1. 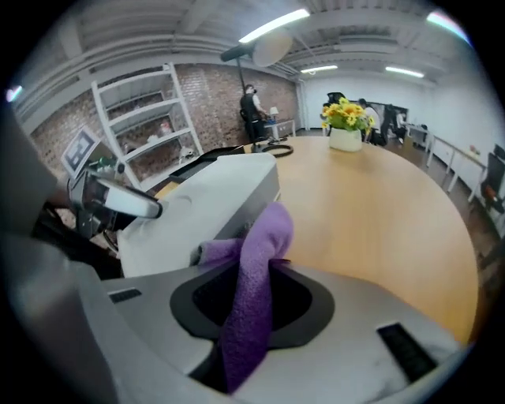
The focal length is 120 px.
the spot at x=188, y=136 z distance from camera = 1.97 m
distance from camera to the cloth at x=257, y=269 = 0.08 m
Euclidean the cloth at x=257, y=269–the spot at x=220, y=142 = 2.96 m
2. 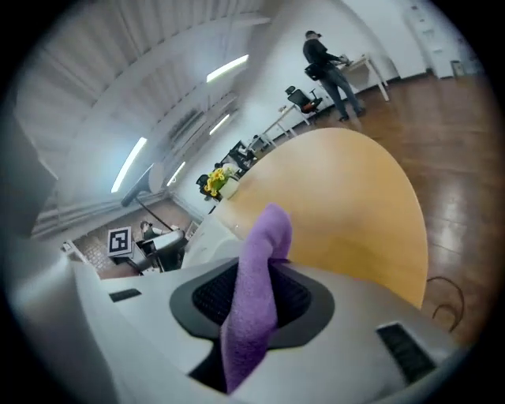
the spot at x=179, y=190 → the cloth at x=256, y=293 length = 5.93 m
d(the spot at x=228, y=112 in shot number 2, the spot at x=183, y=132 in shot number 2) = 2.33 m
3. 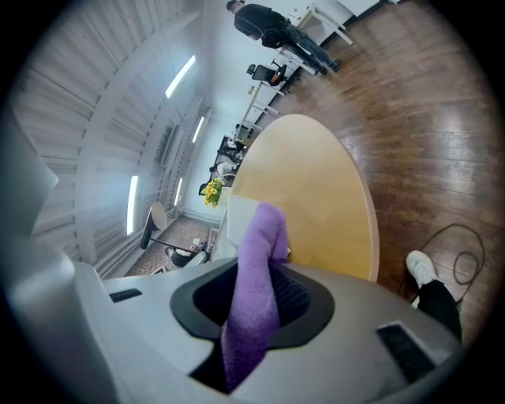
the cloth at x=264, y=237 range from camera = 0.10 m
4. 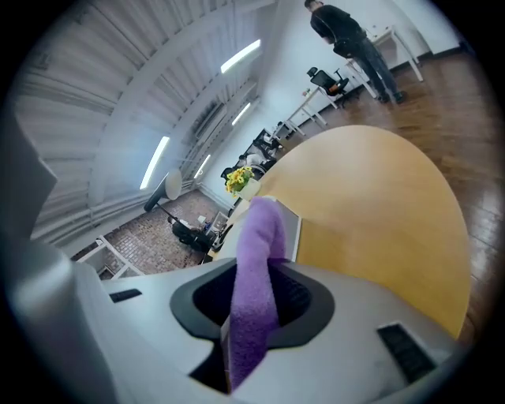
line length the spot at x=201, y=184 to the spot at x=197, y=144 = 1.96 m
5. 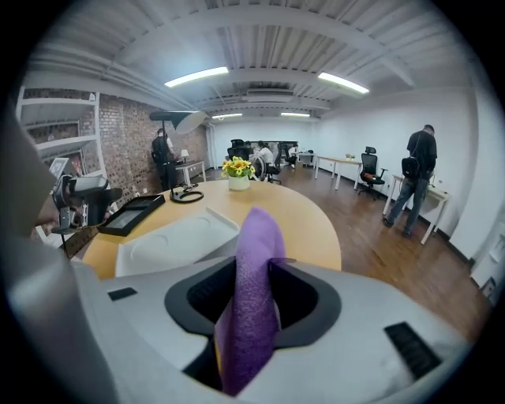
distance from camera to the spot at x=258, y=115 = 4.67 m
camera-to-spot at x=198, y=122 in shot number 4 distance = 3.23 m
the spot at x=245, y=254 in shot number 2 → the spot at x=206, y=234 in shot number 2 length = 0.22 m
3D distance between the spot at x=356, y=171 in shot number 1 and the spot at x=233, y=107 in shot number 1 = 3.30 m
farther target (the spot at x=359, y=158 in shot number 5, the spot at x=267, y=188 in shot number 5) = the spot at x=359, y=158 in shot number 5
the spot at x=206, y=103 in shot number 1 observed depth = 2.04 m
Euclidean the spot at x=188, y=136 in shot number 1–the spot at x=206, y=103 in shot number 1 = 0.88 m
